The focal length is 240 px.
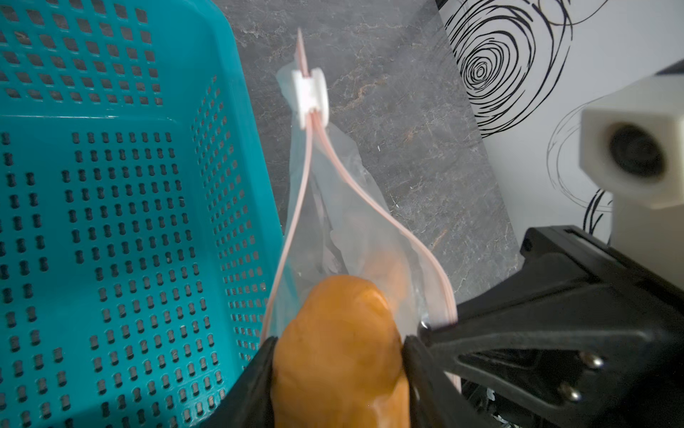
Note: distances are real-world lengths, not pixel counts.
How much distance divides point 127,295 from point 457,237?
45.9 centimetres

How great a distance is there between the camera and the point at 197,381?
204 mm

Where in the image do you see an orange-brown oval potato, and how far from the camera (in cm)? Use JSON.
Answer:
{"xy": [338, 352], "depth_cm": 7.7}

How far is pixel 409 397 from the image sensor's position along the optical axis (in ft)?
0.27

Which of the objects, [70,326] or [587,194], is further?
[587,194]

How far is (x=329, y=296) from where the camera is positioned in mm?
88

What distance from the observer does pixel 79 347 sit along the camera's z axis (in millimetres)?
174

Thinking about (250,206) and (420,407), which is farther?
(250,206)

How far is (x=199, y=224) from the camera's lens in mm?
227

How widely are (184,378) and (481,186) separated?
0.57 m

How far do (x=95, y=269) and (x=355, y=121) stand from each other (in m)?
0.33

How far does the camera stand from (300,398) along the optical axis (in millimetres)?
73

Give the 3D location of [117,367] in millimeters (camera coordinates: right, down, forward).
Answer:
(-169, 108, 182)

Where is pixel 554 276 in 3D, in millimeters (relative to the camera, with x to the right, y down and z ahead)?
(103, 27, 115)

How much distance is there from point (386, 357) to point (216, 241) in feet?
0.63

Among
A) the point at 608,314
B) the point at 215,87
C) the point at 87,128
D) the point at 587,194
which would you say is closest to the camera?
the point at 608,314

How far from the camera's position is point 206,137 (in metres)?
0.20

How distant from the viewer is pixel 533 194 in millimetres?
554
